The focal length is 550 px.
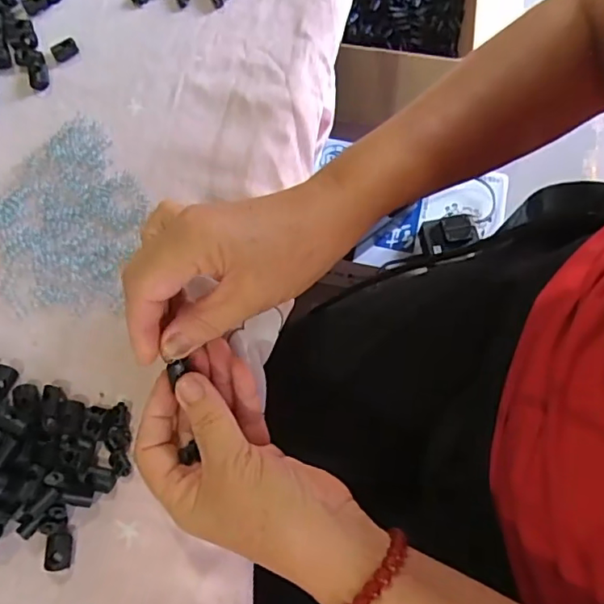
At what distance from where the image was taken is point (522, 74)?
1.041 feet

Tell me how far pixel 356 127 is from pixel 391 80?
0.087m

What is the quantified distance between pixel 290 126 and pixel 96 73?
6.56 inches

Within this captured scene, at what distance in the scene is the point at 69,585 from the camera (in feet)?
1.030

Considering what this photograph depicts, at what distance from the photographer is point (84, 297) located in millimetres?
369

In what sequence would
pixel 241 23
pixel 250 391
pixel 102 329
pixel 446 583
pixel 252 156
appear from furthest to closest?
pixel 241 23 > pixel 252 156 > pixel 102 329 > pixel 250 391 > pixel 446 583

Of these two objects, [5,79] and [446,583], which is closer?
[446,583]

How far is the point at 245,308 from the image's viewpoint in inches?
11.35

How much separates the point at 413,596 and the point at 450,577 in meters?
0.035

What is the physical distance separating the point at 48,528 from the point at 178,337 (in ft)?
0.458

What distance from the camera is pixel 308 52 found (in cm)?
43.7

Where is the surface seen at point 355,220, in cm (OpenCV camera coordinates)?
(2.8, -4.4, 29.2)

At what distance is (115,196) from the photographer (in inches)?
15.47

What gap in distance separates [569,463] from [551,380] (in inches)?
1.97

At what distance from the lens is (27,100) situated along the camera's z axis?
426mm

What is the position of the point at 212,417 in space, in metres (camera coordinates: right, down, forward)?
(-0.049, 0.063, 0.298)

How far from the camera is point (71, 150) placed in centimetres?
40.6

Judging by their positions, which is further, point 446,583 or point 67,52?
point 67,52

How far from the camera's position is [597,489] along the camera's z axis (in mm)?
312

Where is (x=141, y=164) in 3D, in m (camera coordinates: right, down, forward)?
(-0.119, -0.102, 0.404)

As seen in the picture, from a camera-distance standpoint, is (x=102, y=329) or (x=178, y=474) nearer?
(x=178, y=474)

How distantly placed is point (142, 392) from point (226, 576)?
0.400 feet

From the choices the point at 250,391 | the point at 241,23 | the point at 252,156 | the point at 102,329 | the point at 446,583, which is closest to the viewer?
the point at 446,583
